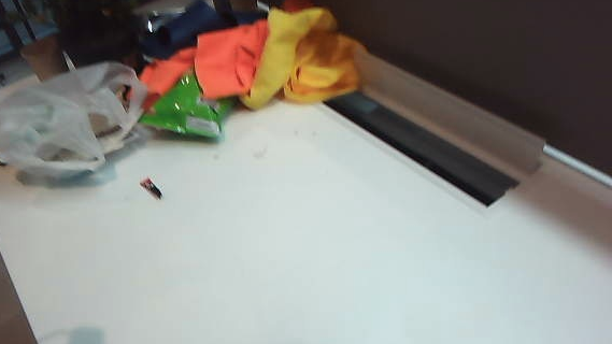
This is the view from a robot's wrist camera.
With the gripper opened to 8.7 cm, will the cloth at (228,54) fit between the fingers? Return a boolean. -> false
